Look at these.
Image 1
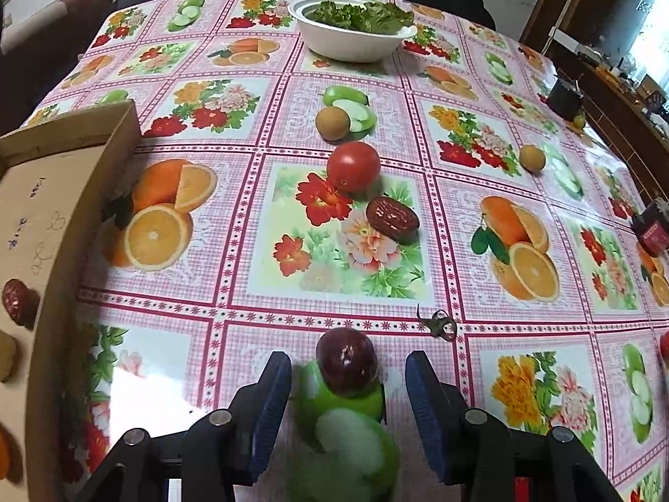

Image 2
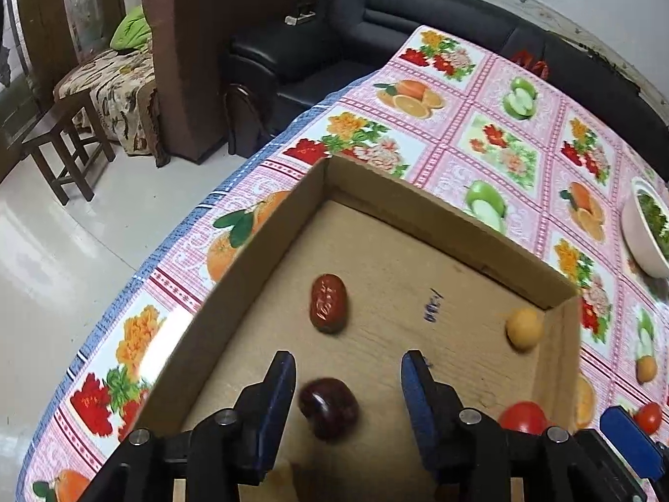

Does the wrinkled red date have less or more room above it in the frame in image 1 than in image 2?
less
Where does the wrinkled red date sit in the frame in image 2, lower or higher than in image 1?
lower
